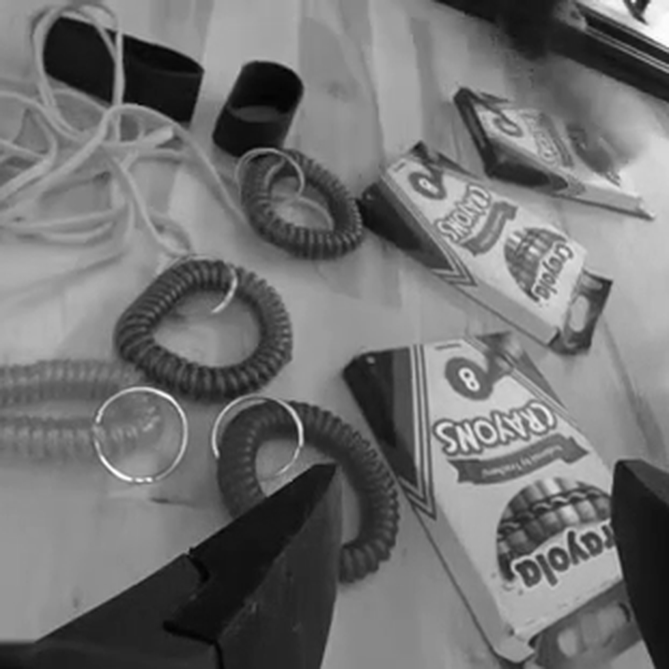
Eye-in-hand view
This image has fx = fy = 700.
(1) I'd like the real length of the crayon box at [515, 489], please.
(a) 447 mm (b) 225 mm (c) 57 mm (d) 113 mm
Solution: d
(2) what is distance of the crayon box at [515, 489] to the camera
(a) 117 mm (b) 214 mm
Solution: b
